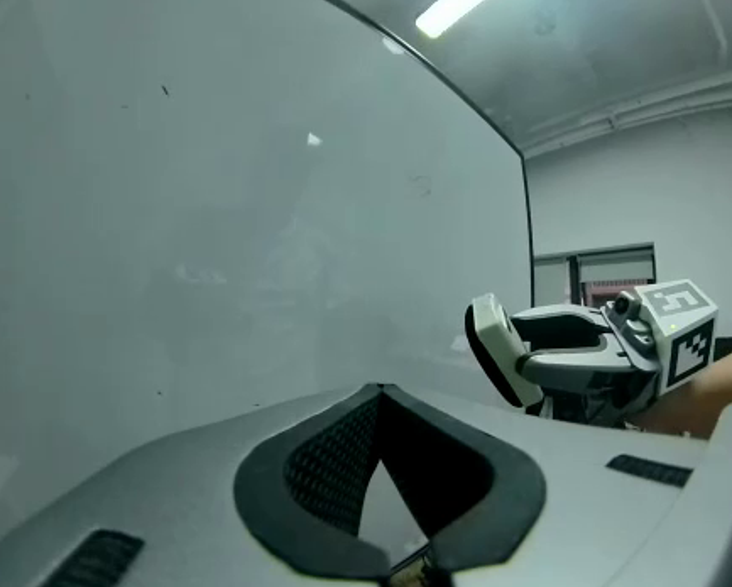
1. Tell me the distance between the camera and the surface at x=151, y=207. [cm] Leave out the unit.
15.7
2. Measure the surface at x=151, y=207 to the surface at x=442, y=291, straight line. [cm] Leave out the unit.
35.1
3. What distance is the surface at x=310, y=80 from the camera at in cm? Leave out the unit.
22.5
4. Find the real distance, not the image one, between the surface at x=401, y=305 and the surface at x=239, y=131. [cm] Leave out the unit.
25.8
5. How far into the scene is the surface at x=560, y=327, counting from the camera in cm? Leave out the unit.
22.4
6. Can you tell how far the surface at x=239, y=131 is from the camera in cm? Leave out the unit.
19.1
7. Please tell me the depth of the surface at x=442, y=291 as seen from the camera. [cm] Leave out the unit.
36.4
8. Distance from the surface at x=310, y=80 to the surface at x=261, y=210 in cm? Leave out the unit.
16.8
